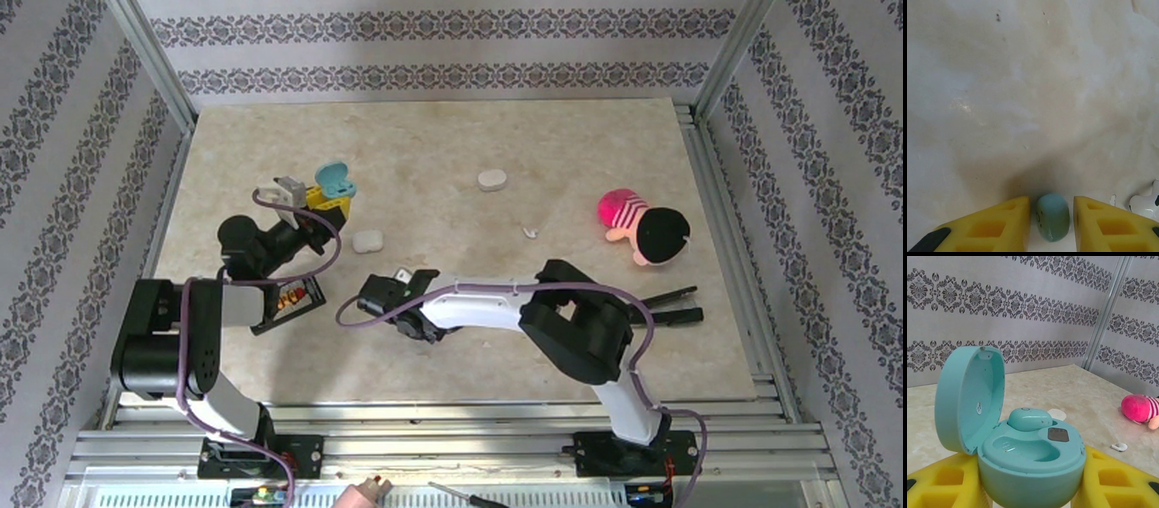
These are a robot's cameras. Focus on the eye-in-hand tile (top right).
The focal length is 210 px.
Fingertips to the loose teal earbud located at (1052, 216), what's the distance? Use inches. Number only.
0.3

